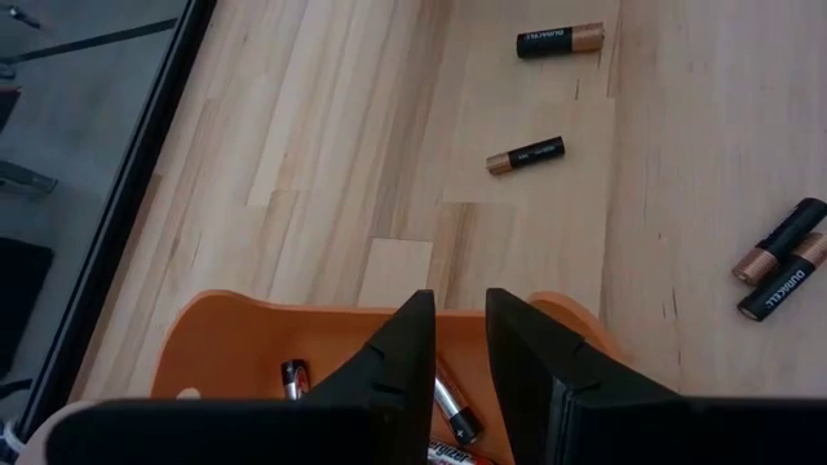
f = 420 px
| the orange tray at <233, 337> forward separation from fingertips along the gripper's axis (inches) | 4 |
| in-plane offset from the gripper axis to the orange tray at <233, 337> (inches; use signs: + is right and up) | -4, -3 |
